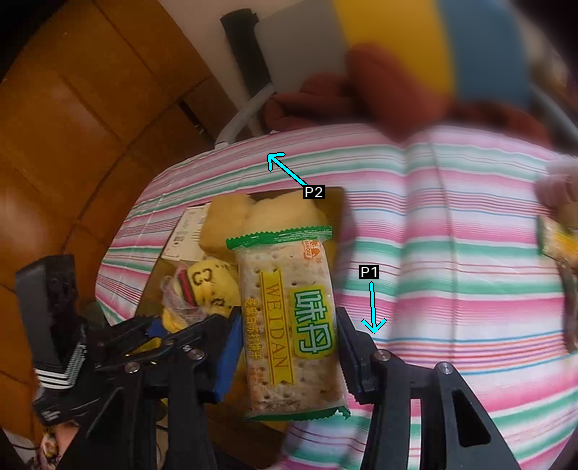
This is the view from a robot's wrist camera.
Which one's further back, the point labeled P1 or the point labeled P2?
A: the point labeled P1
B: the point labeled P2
B
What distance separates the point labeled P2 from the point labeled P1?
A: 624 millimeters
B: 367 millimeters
B
